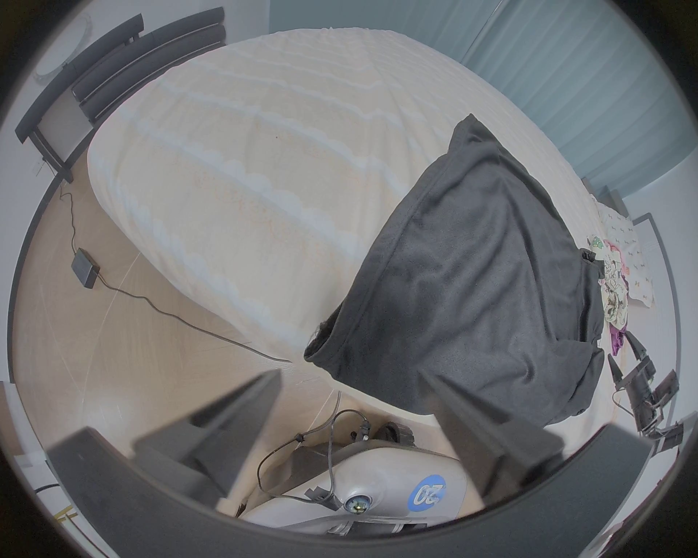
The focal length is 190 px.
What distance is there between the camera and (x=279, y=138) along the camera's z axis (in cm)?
14.0

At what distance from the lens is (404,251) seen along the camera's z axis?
13.1 centimetres

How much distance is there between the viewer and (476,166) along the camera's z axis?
0.185 metres

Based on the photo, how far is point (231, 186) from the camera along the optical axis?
12.1 cm

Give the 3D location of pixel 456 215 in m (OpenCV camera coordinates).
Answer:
(0.099, -0.057, 0.152)

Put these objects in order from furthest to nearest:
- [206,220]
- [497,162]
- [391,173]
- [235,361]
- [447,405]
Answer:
[235,361] → [497,162] → [391,173] → [206,220] → [447,405]

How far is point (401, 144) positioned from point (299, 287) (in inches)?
6.88

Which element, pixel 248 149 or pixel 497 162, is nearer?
pixel 248 149

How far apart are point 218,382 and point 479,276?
0.628 meters

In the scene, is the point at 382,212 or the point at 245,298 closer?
the point at 245,298

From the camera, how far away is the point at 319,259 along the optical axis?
0.123 metres

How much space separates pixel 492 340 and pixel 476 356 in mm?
21

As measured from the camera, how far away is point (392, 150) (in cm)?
16.0

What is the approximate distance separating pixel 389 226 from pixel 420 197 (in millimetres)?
46

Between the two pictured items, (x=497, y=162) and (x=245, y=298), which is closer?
(x=245, y=298)

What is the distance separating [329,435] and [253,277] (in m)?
0.553

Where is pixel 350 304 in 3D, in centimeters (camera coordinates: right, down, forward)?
(0.1, 1.6, 11.5)

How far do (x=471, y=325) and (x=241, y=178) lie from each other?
0.697ft

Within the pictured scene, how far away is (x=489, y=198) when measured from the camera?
174mm

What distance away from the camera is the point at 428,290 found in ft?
0.418

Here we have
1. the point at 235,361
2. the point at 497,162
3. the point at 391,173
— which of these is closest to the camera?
the point at 391,173

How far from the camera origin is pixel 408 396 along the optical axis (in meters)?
0.115

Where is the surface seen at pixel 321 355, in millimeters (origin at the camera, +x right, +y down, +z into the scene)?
(-15, 45, 105)
